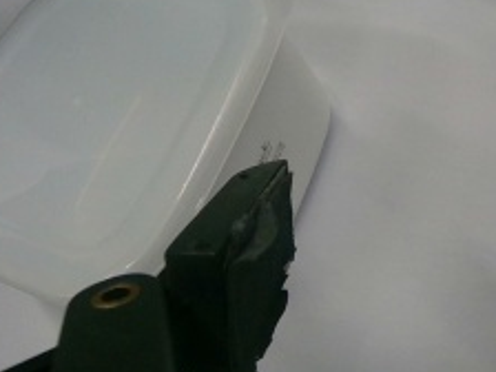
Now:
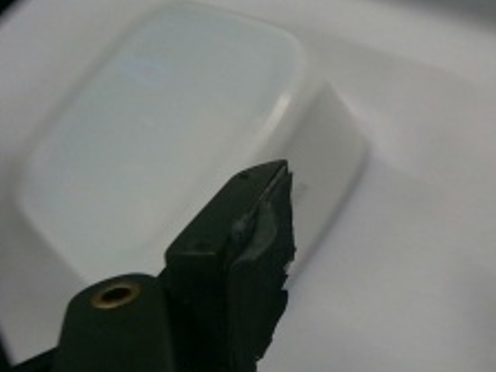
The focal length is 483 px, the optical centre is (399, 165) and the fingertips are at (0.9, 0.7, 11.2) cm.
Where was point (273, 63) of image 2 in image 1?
[234, 21]
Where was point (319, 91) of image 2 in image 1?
[283, 53]
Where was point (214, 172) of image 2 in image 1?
[172, 149]
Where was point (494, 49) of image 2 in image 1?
[480, 12]
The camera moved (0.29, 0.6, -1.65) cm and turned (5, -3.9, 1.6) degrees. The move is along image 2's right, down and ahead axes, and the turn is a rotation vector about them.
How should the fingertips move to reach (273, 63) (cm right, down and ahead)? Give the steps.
Match in image 1: (234, 21)
Lens distortion: small
Corrected for the turn = (234, 21) rotated by (-5, 3.9, -1.6) degrees = (270, 72)
Shift in y = 72 - 63 = 9 px, too small to triangulate
Depth by eye ≈ 17.3 cm
Right of the camera = (x - centre x) * depth / focal length = (273 - 399) * 17.3 / 483 = -4.5 cm
Down from the camera = (y - centre y) * depth / focal length = (63 - 165) * 17.3 / 483 = -3.7 cm
Offset = (right, down, depth) - fingertips = (-4.5, -3.7, 17.3) - (0.9, 0.7, 11.2) = (-5.4, -4.4, 6.1) cm
Between the fingers? no
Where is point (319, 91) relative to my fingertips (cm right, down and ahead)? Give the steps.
Match in image 1: (283, 53)
Lens distortion: small
Corrected for the turn = (283, 53) rotated by (-5, 3.9, -1.6) degrees = (316, 101)
Shift in y = 101 - 91 = 10 px
Pixels from centre = 101 - 165 = -64 px
Depth = (focal length * move down - pixels from centre * move ahead) / shift = (483 * 0.6 - (-64) * (-1.65)) / 10 = (289.8 - 105.6) / 10 = 184.2 / 10 = 18.4 cm
Right of the camera = (x - centre x) * depth / focal length = (319 - 399) * 18.4 / 483 = -3.0 cm
Down from the camera = (y - centre y) * depth / focal length = (91 - 165) * 18.4 / 483 = -2.8 cm
Offset = (right, down, depth) - fingertips = (-3.0, -2.8, 18.4) - (0.9, 0.7, 11.2) = (-3.9, -3.5, 7.2) cm
Between the fingers? no
